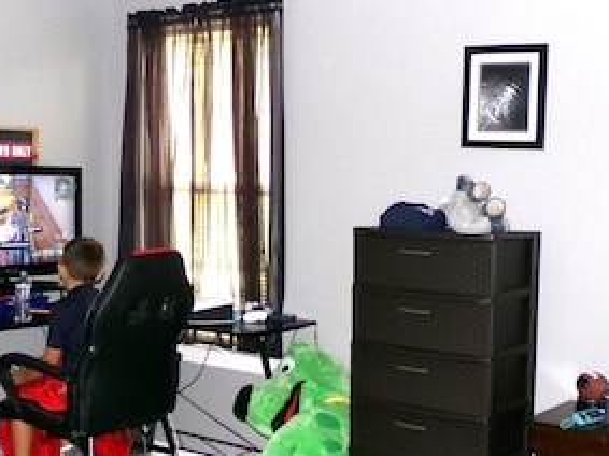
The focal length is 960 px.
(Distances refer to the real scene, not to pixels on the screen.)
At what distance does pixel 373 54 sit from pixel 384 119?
280 millimetres

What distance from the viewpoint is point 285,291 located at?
14.4ft

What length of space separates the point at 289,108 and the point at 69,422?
170cm

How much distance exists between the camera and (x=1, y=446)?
170 inches

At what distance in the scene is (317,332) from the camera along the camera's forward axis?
169 inches

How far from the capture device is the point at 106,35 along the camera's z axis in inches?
197

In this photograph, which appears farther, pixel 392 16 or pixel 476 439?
pixel 392 16

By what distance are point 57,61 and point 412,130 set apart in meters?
1.90

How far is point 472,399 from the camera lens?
3.28 meters

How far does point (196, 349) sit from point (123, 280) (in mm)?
1381

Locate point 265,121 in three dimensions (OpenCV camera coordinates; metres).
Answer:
(-0.18, -0.48, 4.36)

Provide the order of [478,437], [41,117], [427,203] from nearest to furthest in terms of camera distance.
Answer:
[478,437] → [427,203] → [41,117]

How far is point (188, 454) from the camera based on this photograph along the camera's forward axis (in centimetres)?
472

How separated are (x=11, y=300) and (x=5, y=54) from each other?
45.7 inches

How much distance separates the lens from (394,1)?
399 cm

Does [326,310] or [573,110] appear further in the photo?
[326,310]

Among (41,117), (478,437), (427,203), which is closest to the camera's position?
(478,437)

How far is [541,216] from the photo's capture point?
3642 millimetres

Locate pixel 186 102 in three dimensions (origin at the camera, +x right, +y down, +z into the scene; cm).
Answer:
(-57, -61, 463)

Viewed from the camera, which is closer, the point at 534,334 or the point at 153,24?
the point at 534,334

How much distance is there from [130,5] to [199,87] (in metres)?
0.70

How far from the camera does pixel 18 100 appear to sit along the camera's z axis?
15.1ft

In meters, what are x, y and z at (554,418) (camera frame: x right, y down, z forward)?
(0.86, 0.65, 3.26)
